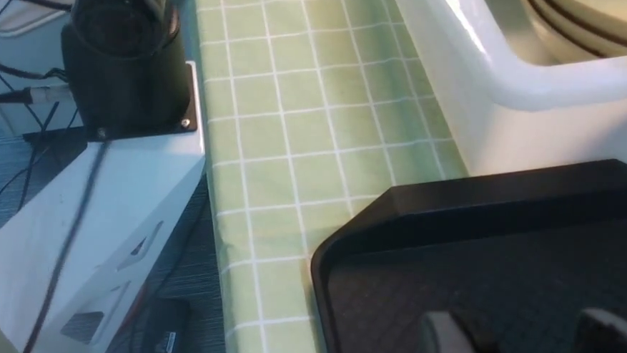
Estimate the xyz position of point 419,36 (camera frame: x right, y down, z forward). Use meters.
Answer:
(0.085, -0.113, 0.536)

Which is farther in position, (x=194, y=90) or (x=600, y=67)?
(x=194, y=90)

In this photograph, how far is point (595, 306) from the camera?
1.402 ft

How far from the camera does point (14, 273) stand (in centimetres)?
44.3

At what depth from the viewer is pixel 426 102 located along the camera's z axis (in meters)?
0.536

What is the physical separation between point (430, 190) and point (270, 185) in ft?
0.388

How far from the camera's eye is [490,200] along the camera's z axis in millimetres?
435

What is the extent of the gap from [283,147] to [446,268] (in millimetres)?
156

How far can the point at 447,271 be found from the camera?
17.05 inches

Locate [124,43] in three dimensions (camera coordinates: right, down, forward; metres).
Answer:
(-0.129, -0.091, 0.436)

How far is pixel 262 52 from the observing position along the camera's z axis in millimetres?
564

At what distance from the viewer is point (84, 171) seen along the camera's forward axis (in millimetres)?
493

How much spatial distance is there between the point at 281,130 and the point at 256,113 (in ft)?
0.090

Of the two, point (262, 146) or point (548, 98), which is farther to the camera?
point (262, 146)

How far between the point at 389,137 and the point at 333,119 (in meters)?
0.047

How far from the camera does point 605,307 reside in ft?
1.400

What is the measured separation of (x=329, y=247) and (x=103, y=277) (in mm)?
173

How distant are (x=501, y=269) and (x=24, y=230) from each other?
33.6cm

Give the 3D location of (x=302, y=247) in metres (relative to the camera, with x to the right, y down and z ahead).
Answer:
(-0.008, 0.050, 0.458)

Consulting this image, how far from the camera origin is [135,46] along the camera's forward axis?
1.452 ft
